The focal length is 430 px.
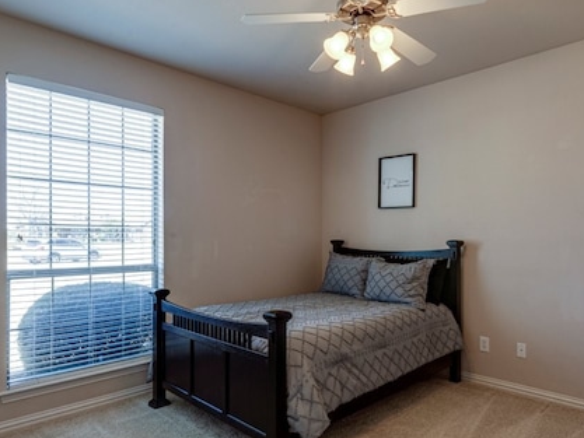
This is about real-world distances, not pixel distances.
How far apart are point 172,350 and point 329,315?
110 cm

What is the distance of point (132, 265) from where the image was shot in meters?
3.30

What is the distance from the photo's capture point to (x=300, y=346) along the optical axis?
2.24 m

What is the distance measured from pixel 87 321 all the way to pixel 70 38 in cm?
191

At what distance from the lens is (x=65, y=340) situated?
2970 millimetres

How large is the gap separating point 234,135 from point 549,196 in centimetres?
263

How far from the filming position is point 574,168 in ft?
9.26

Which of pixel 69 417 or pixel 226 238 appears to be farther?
pixel 226 238

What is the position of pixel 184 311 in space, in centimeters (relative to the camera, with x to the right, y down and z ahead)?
(-69, 60, 282)

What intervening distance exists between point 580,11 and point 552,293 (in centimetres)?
184

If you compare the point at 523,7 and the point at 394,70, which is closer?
the point at 523,7

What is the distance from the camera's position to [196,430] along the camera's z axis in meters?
2.66

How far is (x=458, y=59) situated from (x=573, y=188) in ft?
4.14

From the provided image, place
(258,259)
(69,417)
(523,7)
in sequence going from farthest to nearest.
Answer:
(258,259) > (69,417) > (523,7)

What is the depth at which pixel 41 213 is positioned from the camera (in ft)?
9.55

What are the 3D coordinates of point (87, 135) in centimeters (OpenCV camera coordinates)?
(-139, -57, 312)

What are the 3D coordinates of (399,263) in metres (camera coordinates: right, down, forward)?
(0.93, 0.38, 3.55)

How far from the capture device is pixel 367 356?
8.43 feet

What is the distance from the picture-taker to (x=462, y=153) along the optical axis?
3.47 m

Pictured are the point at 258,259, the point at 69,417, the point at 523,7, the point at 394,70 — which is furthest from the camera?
the point at 258,259

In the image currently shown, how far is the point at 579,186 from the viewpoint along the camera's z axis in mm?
2800

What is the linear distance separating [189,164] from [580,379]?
3.34 meters

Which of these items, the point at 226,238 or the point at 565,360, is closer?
the point at 565,360
